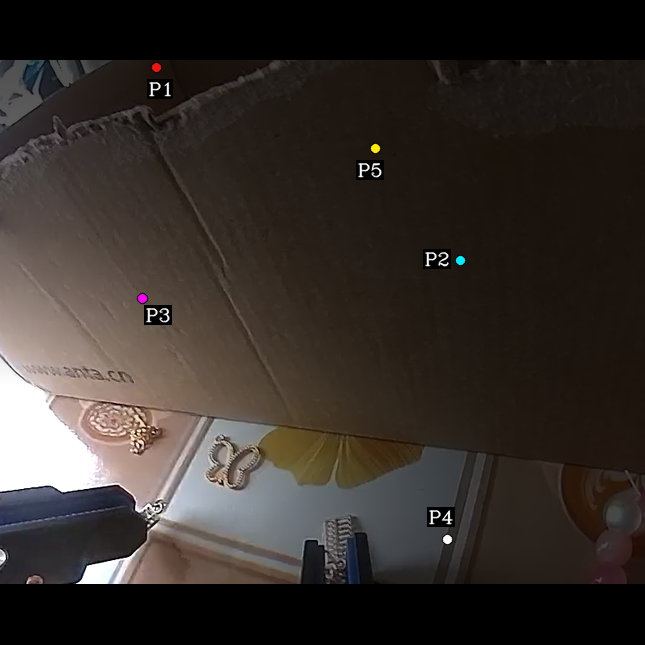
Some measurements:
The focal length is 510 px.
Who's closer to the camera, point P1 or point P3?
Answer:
point P3
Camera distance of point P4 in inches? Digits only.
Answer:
5.1
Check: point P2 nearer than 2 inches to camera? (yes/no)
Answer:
No.
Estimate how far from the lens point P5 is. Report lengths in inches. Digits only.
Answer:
3.3
